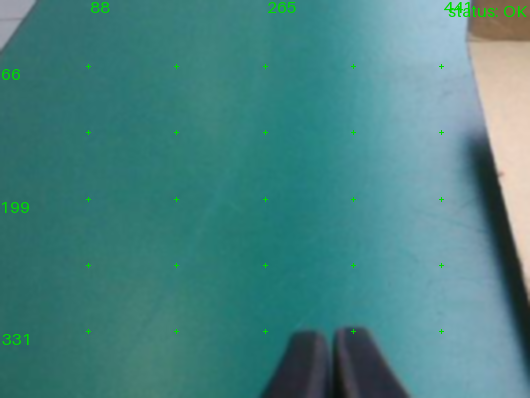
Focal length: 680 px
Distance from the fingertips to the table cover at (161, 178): 12 inches.
